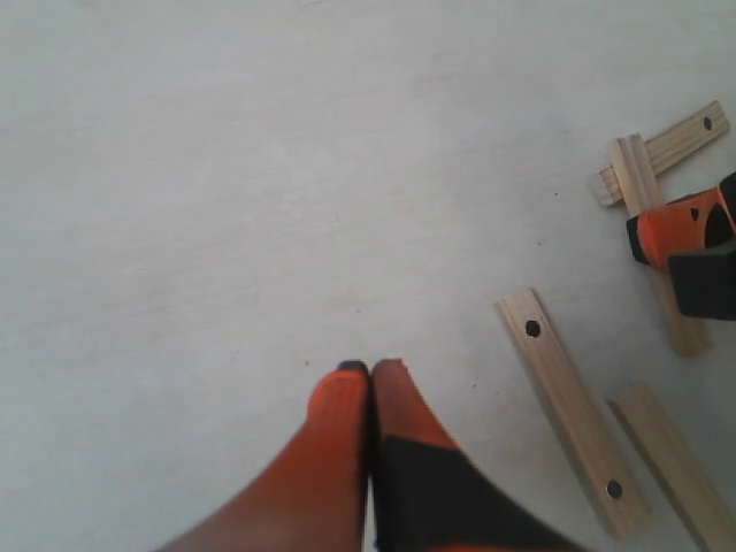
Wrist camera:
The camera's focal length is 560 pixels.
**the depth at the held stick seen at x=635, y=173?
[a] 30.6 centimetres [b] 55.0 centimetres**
a

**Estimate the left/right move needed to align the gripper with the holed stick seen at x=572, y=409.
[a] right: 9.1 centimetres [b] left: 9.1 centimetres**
a

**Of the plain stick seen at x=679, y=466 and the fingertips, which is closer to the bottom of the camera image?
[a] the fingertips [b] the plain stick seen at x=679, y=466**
b

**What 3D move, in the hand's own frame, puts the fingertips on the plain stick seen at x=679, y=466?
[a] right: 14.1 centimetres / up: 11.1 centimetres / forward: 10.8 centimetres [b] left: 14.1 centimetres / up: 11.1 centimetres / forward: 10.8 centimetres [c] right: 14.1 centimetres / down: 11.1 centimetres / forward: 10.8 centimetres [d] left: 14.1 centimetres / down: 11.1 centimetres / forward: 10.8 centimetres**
c

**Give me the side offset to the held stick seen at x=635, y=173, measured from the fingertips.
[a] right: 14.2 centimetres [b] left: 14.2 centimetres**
a

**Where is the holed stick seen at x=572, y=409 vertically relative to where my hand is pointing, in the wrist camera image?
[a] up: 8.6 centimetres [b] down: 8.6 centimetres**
b

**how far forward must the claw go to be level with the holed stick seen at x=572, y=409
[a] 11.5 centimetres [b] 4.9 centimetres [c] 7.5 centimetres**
a

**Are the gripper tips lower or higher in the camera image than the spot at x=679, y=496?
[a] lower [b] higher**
b

